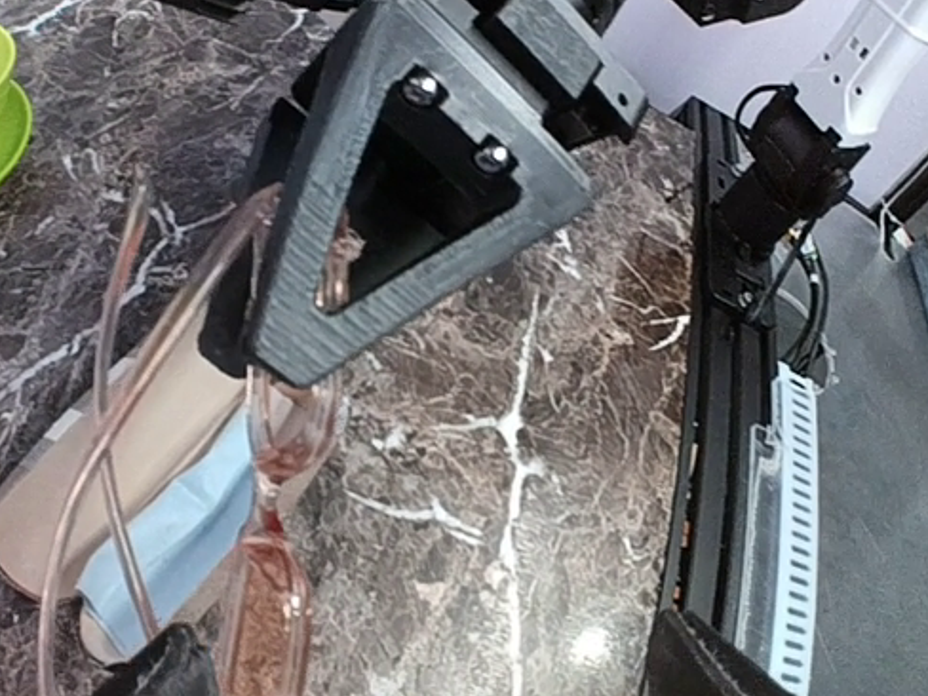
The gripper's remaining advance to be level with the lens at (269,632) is 1.1 in.
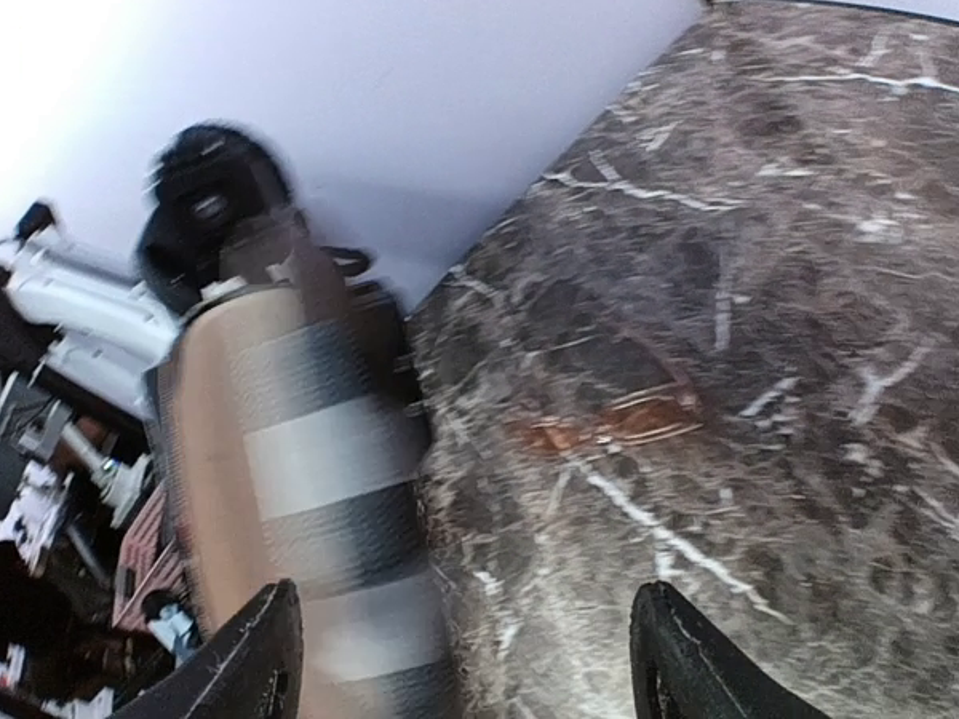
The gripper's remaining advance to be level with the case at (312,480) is 2.1 in.
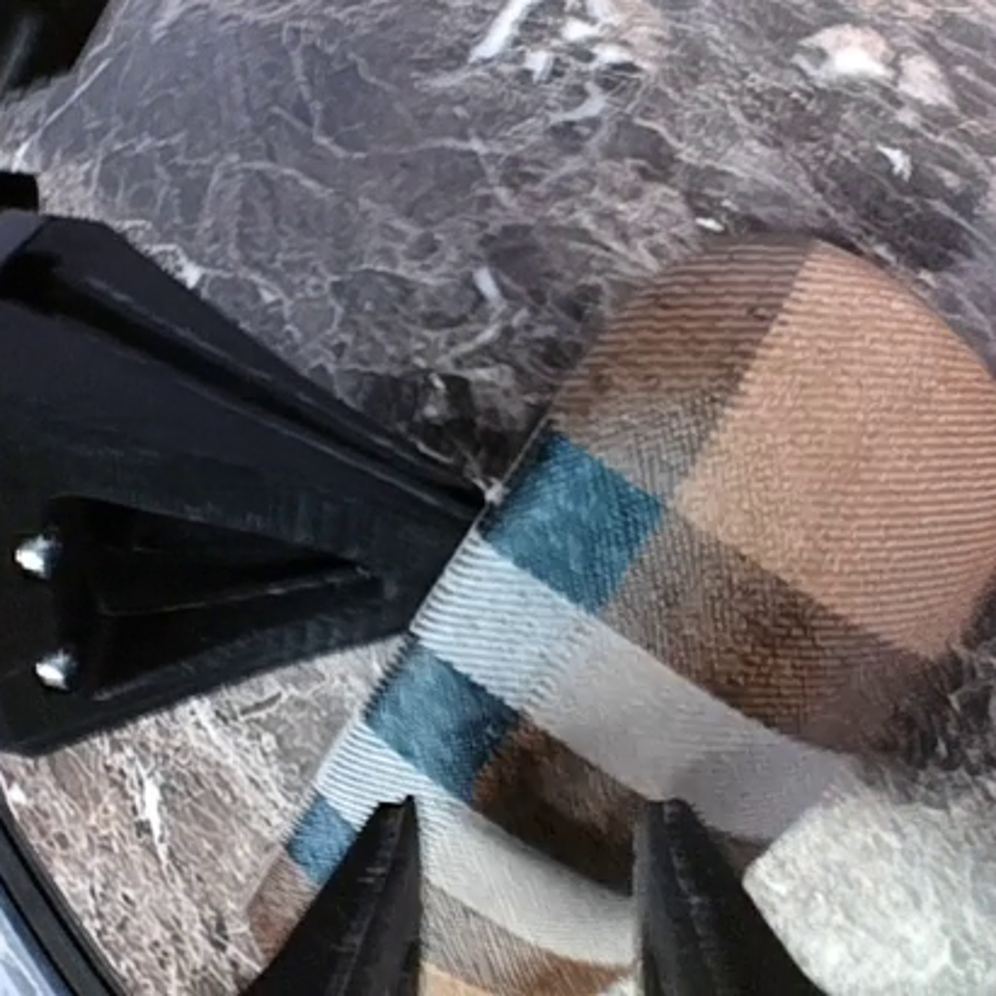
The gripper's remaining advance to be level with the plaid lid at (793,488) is 0.7 in.
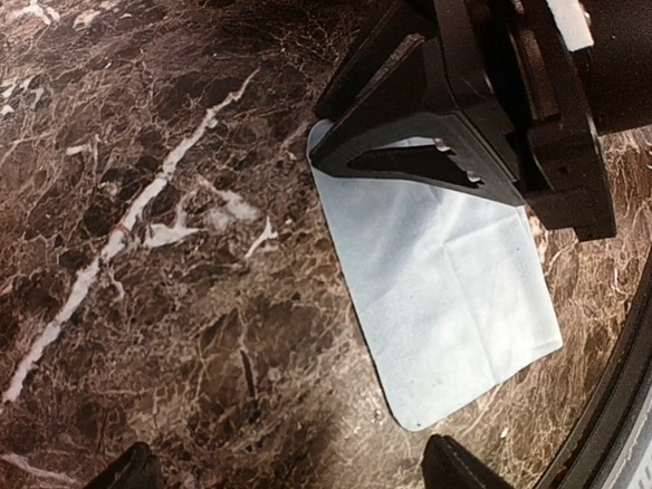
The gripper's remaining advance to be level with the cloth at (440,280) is 2.9 in.
